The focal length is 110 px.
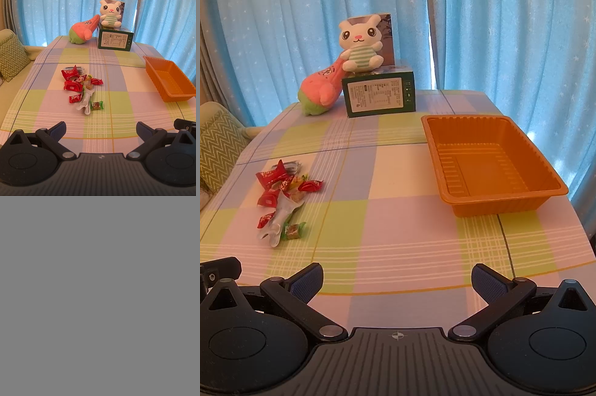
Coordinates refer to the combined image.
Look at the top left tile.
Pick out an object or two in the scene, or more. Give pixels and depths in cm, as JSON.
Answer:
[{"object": "green box", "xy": [115, 40], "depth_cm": 58.6}, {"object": "empty orange tray", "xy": [172, 81], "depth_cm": 48.3}, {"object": "pink plush", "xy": [83, 32], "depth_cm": 58.5}, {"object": "white bunny plush", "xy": [111, 14], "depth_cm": 50.1}, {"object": "green-wrapped candy", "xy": [96, 105], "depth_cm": 33.2}]

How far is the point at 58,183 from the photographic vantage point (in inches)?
1.51

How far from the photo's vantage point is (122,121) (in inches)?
12.53

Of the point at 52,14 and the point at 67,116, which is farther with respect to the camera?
the point at 52,14

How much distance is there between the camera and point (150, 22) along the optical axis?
28.49 inches

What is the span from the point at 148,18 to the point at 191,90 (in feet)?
2.340

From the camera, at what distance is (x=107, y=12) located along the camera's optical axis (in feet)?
1.617

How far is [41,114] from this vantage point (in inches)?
12.11

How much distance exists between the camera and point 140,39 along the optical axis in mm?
858

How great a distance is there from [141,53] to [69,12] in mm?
711

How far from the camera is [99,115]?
0.328 meters

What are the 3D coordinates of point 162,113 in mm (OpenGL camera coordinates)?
(226, -57, -346)

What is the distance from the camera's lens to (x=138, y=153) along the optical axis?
61 mm

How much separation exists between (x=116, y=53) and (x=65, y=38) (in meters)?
0.415

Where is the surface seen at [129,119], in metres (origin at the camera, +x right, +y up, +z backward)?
(0.093, -0.063, -0.326)

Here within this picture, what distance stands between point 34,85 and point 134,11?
83.6 centimetres

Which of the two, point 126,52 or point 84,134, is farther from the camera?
point 126,52

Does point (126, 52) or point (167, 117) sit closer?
point (167, 117)
